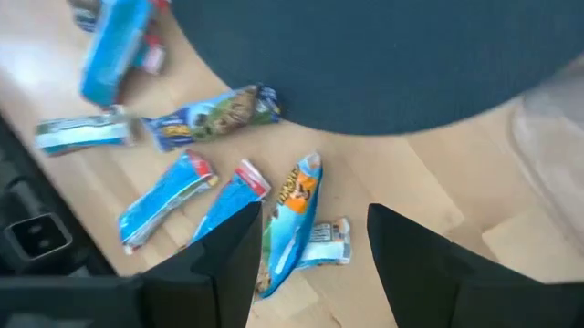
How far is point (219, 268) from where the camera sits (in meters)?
0.057

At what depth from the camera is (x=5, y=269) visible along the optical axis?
0.946 ft

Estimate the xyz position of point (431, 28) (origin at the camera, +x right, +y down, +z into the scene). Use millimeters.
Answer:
(100, -97, 209)

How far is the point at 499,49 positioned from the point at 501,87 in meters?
0.025

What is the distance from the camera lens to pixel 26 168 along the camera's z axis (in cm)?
34.1

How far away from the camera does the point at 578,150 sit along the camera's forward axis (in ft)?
0.645

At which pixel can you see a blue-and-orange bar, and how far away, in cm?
(292, 223), 22.2 cm

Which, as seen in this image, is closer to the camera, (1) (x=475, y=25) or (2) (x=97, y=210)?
(1) (x=475, y=25)

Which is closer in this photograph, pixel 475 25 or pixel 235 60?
pixel 475 25

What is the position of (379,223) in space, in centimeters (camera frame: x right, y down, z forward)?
(2.7, 1.9, 9.2)

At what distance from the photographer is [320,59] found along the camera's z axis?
0.233 metres

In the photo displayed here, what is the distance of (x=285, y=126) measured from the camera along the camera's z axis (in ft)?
0.822

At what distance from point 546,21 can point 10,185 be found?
0.528 metres

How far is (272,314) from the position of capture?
283 mm

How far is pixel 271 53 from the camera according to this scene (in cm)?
24.3

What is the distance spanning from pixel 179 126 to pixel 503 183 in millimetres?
261

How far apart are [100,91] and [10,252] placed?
0.185m
